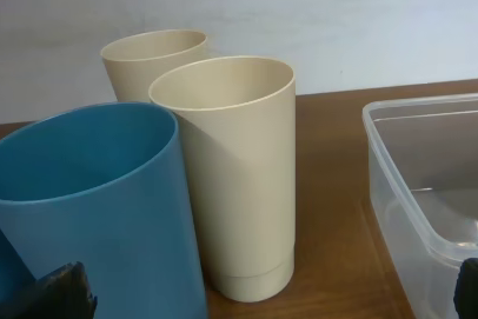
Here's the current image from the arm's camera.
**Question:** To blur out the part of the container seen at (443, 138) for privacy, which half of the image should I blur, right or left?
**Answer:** right

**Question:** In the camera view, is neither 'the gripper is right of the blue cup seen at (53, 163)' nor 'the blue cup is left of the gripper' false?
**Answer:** yes

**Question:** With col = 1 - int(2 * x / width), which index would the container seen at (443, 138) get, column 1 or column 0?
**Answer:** column 0

